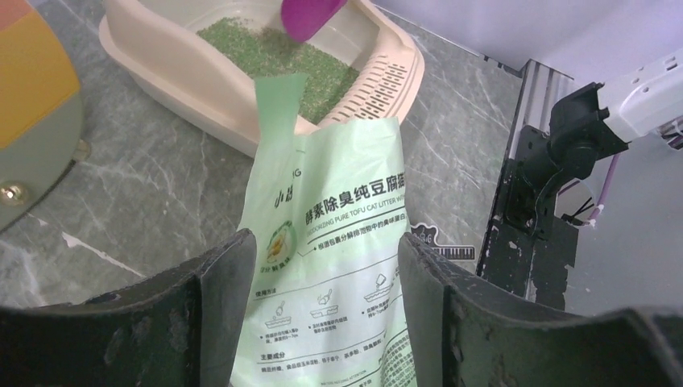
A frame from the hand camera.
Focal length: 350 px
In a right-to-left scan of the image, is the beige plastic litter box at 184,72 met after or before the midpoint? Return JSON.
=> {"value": "after"}
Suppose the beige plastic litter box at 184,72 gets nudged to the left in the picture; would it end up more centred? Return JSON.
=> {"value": "no"}
